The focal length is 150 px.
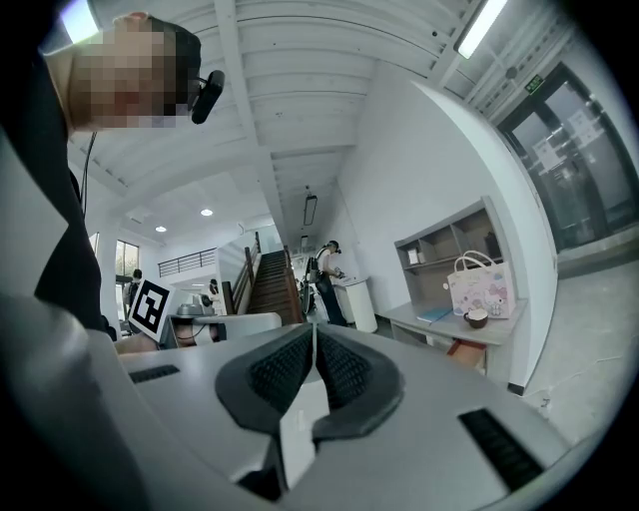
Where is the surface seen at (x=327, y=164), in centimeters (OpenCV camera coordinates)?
(15.5, -149.9, 229.6)

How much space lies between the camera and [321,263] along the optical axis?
2.400 metres

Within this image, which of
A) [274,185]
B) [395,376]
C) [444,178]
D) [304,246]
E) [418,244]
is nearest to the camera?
[395,376]

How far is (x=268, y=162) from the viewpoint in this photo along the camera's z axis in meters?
1.737

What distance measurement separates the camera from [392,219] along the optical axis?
1492 millimetres

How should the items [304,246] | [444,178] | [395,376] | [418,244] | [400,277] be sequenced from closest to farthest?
[395,376], [444,178], [418,244], [400,277], [304,246]

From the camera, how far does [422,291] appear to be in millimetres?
1258

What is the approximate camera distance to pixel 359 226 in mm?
2276

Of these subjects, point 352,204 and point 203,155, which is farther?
point 352,204

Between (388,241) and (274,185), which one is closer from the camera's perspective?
(388,241)

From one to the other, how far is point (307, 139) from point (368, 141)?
29.18 inches

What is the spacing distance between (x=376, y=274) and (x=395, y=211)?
974 millimetres

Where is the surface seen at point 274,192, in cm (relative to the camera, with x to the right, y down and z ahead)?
(-75.9, -105.9, 241.6)

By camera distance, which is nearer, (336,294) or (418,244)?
(418,244)

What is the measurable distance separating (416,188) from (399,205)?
0.268 metres

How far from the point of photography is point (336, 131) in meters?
1.596

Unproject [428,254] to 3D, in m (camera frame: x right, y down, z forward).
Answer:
(0.864, -0.002, 1.036)

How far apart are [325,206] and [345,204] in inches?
43.27

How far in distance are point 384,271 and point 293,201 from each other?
236.2 cm

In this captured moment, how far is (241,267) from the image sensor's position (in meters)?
4.255

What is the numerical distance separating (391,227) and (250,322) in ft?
5.519

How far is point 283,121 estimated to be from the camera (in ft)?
4.533

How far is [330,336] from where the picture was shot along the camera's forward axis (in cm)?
8.9
